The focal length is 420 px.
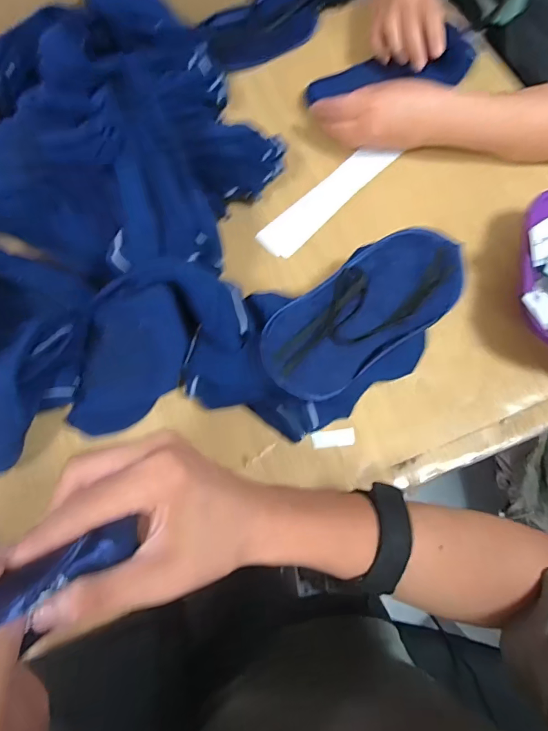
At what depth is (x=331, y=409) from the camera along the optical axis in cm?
34.3

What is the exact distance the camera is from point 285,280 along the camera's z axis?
0.41m

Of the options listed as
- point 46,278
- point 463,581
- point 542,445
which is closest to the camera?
point 463,581

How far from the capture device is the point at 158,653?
18.34 inches

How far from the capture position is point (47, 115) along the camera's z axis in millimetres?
318

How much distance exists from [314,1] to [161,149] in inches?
16.51

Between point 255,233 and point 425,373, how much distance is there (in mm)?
215

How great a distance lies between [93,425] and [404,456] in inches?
10.18

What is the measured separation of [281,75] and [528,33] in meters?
0.45

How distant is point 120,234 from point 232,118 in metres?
0.25

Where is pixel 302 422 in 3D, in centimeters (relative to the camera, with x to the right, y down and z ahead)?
(2.3, 4.6, 34.4)

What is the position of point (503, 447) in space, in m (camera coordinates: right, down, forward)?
(0.190, 0.068, 0.351)

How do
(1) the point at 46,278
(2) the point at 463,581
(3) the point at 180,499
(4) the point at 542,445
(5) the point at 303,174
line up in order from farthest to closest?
(4) the point at 542,445, (5) the point at 303,174, (1) the point at 46,278, (2) the point at 463,581, (3) the point at 180,499

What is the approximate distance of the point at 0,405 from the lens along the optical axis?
12.27 inches

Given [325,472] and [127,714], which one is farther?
[127,714]

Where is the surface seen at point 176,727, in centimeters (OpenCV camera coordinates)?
(-10.0, 37.2, 43.4)

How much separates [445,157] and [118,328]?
1.297 ft

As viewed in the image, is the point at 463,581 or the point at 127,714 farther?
the point at 127,714

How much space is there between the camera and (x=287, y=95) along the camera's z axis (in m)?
0.50

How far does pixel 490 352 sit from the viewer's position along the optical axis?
390 millimetres

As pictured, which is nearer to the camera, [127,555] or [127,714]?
[127,555]

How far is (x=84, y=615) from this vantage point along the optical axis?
19.9 centimetres

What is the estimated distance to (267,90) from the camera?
50.5 centimetres
